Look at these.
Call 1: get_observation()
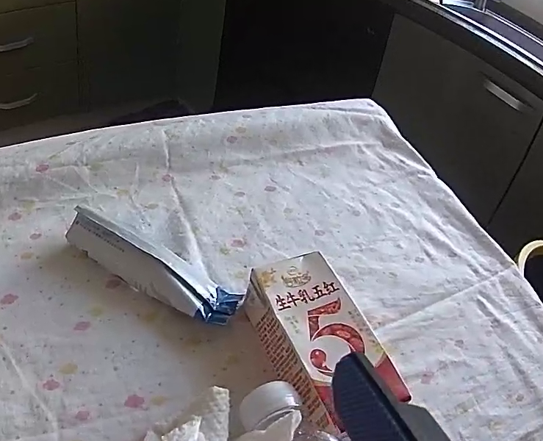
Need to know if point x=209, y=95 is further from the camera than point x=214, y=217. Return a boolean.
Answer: True
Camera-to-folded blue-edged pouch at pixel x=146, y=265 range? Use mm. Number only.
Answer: 269
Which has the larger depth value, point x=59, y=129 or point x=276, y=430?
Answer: point x=59, y=129
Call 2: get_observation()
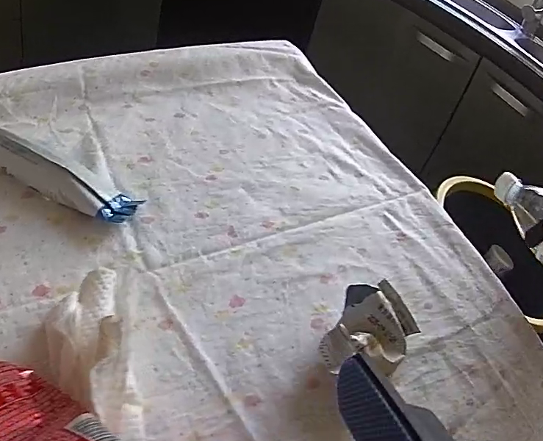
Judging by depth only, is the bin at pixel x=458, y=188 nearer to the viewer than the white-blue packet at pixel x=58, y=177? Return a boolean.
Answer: False
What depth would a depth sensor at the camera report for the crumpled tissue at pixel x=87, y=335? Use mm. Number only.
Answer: 198
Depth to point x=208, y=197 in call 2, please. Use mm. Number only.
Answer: 337
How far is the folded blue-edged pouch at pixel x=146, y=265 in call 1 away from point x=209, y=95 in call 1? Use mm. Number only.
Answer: 1396
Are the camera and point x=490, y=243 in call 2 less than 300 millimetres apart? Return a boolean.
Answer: False
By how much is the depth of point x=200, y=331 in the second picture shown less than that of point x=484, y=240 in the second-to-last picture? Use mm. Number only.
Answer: 150
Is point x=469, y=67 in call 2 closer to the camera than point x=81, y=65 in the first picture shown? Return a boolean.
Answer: True
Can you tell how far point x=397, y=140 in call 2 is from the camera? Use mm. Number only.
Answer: 1004
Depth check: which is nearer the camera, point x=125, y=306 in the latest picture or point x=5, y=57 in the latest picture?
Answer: point x=125, y=306 in the latest picture
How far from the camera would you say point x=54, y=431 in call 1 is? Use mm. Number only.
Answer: 196
